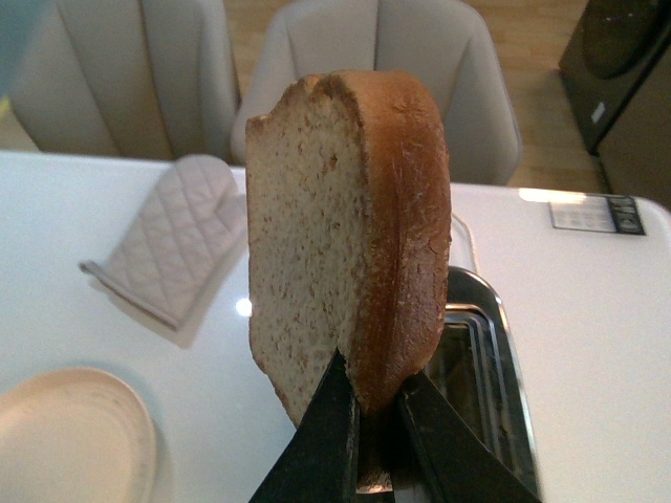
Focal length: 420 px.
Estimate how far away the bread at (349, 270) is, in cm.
8.9
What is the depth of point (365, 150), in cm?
8.0
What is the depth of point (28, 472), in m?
0.43
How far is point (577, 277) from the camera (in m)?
0.58
